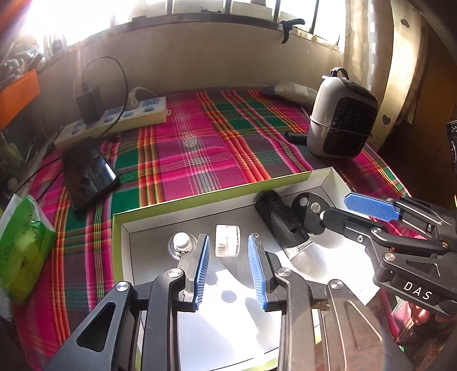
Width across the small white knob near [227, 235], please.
The physical width of the small white knob near [227, 235] comes out to 2 cm.
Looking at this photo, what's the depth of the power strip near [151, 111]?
The depth at the power strip near [151, 111] is 27 cm.
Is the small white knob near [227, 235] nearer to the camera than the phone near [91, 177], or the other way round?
Of the small white knob near [227, 235] and the phone near [91, 177], the one nearer the lens is the small white knob.
